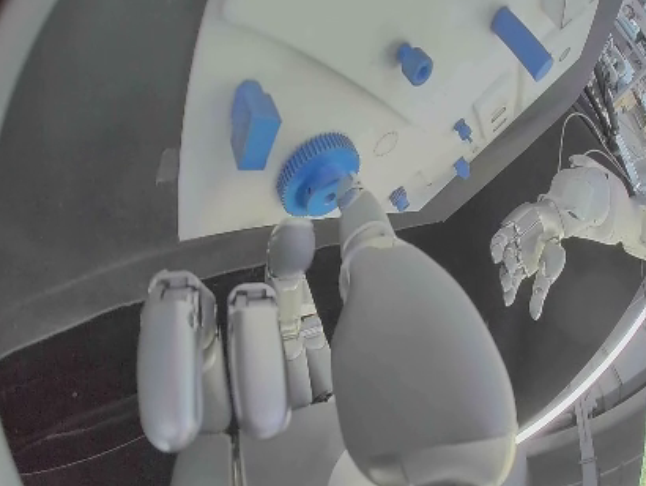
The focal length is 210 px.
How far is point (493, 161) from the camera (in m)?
0.418
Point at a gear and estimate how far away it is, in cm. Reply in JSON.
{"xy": [315, 172], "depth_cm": 12.6}
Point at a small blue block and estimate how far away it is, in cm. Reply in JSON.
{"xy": [254, 122], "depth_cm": 6.3}
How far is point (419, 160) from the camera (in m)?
0.225
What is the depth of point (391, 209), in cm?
31.1
